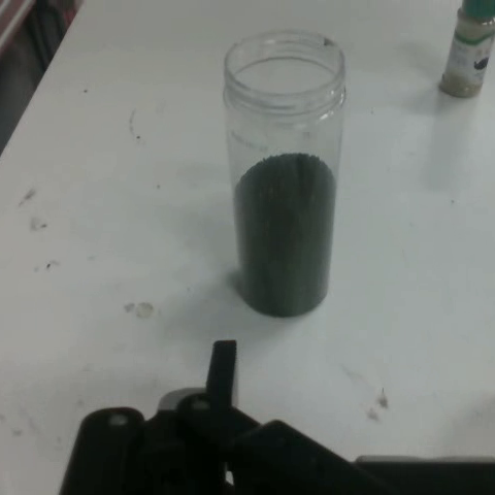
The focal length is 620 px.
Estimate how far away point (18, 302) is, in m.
0.439
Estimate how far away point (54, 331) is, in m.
0.423
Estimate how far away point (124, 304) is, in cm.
43.6
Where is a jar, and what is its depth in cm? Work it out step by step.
Location: (285, 90)
Edges: (231, 173), (336, 173)
Span in the image = 336 − 231 = 105 px
Actual span ≈ 5.9 cm
Depth = focal length × actual span ÷ span in the image = 620 × 5.9 ÷ 105 = 34.8 cm
